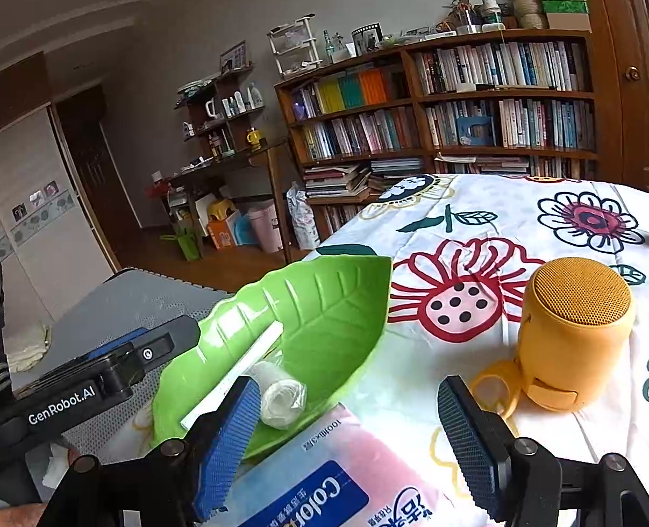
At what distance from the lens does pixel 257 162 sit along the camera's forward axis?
177.4 centimetres

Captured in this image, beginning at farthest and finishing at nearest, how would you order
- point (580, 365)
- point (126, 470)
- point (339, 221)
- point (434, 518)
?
point (339, 221) → point (580, 365) → point (434, 518) → point (126, 470)

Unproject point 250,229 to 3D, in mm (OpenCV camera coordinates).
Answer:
(-580, -266, 2543)

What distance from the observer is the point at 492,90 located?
43.79 inches

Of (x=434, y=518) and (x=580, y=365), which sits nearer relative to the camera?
(x=434, y=518)

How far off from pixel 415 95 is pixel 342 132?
503 mm

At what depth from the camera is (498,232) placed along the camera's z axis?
35.1 cm

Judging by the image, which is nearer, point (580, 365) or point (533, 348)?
point (580, 365)

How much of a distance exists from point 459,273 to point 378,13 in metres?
1.641

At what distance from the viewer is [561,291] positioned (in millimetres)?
143

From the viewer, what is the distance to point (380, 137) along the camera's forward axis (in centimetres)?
160.6

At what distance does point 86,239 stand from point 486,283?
3337 mm

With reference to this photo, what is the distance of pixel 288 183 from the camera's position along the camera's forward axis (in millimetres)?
2028

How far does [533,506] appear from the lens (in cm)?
4.4

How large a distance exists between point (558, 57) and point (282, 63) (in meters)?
1.425

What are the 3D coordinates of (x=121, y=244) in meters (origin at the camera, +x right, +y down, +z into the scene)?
(-2.924, -0.327, 4.120)

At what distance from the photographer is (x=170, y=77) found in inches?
99.17

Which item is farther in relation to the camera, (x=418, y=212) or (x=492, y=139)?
(x=492, y=139)

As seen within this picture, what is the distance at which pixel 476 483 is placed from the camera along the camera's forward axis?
0.219ft

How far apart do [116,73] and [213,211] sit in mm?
2691

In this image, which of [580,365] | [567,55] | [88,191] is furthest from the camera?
[88,191]

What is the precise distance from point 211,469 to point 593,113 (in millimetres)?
1511

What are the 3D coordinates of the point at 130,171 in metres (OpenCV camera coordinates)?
(-2.724, -1.337, 3.950)
